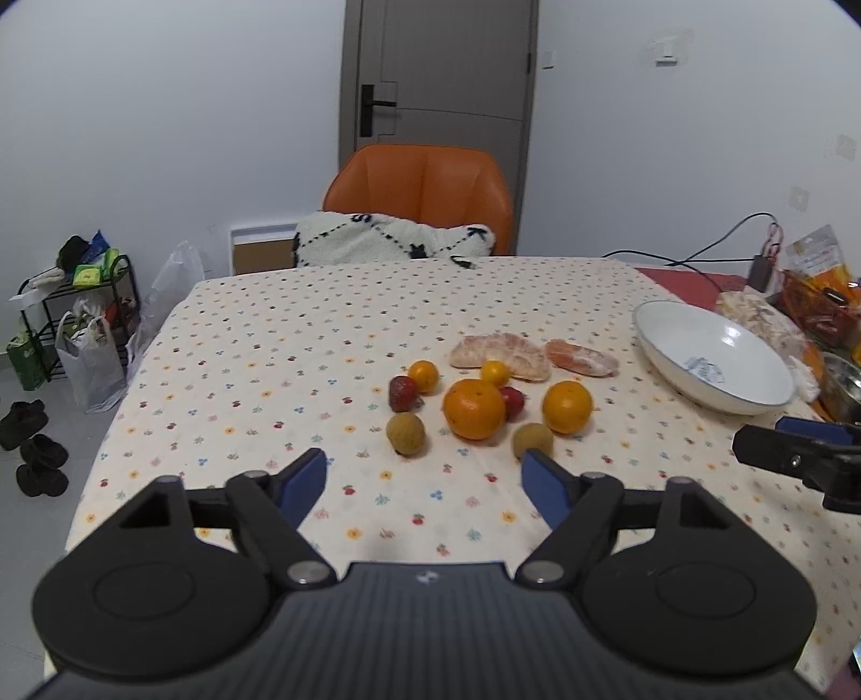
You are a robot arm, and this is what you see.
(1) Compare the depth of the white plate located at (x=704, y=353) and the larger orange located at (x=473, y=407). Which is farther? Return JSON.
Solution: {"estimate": "white plate"}
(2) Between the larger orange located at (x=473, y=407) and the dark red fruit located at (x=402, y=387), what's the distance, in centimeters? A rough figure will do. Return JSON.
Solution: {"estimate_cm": 6}
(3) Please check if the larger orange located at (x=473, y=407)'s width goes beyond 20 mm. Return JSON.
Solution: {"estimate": true}
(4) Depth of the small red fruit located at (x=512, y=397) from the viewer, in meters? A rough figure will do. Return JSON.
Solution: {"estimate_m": 0.29}
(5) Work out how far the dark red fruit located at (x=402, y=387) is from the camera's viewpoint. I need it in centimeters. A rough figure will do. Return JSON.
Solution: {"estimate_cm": 29}
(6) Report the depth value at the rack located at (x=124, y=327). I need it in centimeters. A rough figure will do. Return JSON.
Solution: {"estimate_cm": 136}
